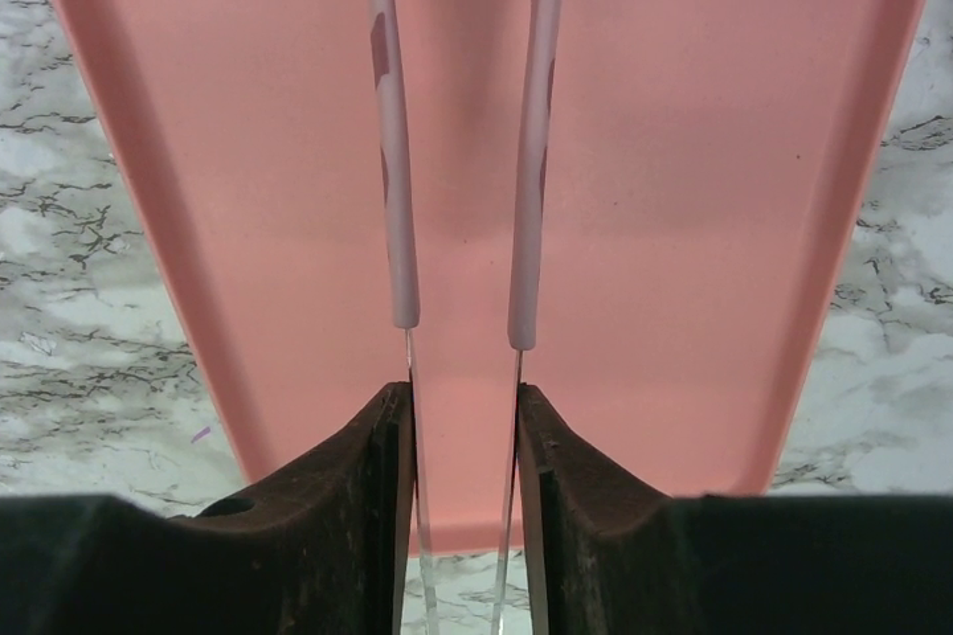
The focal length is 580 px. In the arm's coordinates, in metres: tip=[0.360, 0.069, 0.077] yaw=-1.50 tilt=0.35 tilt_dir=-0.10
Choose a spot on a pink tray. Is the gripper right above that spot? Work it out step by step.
Pink tray: at (723, 95)
Spot straight below the gripper: (461, 288)
Offset right in the picture ≈ 0.080 m
Offset up in the picture ≈ 0.063 m
Picture right, in the arm's axes = (cos(yaw), sin(yaw)) = (cos(-1.50), sin(-1.50)) = (0.071, -0.997)
Picture up, in the arm's axes = (-sin(yaw), cos(yaw)) = (0.997, 0.071)
Move = offset right × picture right + offset up × picture up = 0.080 × (0.071, -0.997) + 0.063 × (0.997, 0.071) = (0.068, -0.075) m
New position = tip + move = (0.360, 0.069) + (0.068, -0.075) = (0.428, -0.006) m
Distance to move = √(0.068² + (-0.075)²) = 0.101 m
Lined up (within 0.02 m)? 0.101 ≥ 0.02, so no
